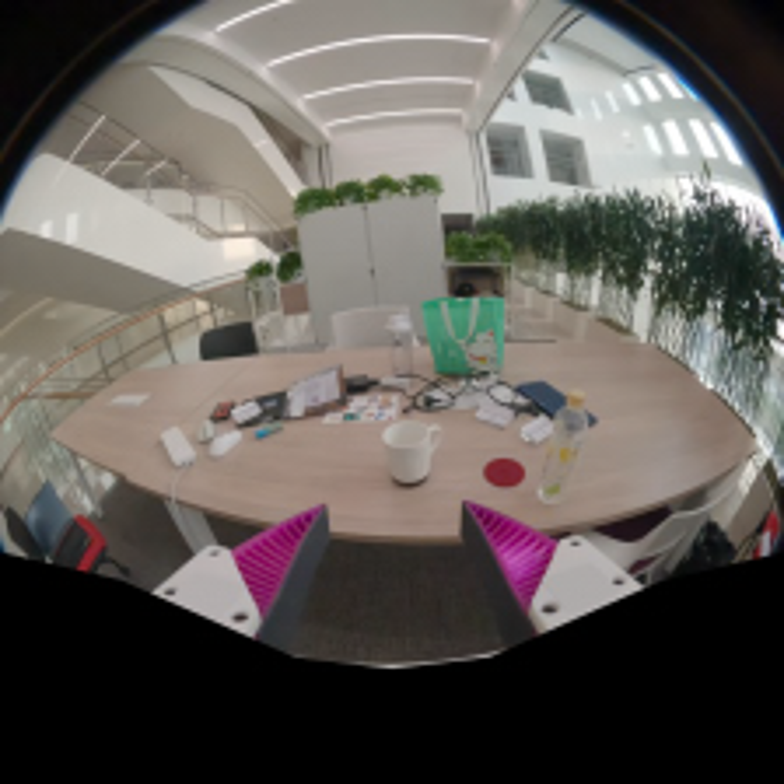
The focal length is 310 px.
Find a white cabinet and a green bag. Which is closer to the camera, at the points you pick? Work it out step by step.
White cabinet: pixel (372, 257), depth ≈ 306.2 cm
Green bag: pixel (467, 334), depth ≈ 96.3 cm
Compare the depths: 96.3 < 306.2
Closer to the camera: green bag
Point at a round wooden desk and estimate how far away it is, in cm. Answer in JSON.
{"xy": [351, 484], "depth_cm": 62.2}
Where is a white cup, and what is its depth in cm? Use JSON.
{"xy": [414, 453], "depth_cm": 56.1}
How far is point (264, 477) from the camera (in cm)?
65.5
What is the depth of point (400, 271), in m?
3.101
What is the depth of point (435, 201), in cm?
276.4
